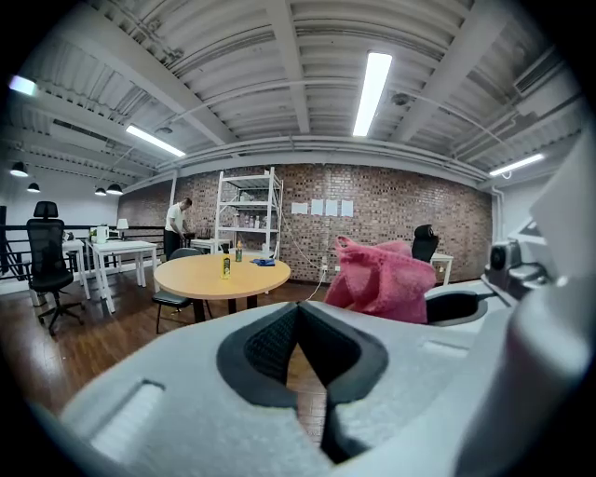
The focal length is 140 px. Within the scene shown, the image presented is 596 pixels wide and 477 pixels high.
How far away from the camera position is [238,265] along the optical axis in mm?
1081

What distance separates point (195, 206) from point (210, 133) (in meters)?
1.85

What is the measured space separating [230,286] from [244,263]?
0.49m

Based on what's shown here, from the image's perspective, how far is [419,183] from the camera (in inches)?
90.26

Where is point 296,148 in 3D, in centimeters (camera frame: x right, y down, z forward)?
(-1.7, -159.2, 236.7)

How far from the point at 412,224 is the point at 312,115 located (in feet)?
9.07

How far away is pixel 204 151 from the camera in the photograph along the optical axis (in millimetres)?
2354

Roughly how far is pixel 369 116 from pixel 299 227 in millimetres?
2036

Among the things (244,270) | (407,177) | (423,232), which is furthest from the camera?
(407,177)

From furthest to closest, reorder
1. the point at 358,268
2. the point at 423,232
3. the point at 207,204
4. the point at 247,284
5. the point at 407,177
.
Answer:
the point at 207,204, the point at 407,177, the point at 423,232, the point at 247,284, the point at 358,268

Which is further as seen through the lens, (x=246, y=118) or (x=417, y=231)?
(x=246, y=118)

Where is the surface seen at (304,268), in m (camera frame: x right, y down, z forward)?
(0.126, 0.661, 2.665)

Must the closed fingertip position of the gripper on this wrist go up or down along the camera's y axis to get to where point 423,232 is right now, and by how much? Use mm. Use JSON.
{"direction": "up", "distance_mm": 79}

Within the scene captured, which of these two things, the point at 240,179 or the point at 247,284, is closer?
the point at 247,284

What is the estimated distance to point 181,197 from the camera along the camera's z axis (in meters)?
3.08

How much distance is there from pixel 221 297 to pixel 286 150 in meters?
2.92

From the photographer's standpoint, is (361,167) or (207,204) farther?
(207,204)

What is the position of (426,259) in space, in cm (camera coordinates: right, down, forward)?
(142.7, 27.7, 123.2)

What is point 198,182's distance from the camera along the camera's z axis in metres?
2.99

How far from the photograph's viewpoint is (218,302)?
1.79 m

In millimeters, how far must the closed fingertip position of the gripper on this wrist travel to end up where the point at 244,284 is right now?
703

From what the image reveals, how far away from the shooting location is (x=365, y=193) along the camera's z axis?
2.47 meters

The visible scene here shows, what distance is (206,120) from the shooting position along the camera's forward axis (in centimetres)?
165.4

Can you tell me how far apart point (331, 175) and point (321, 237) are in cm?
119.9

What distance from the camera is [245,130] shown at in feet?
7.88

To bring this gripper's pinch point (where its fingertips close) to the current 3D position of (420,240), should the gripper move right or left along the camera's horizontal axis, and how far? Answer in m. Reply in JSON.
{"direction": "right", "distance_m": 1.508}

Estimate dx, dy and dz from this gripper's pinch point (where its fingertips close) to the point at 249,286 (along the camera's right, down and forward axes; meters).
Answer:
(-0.263, 0.220, 0.584)
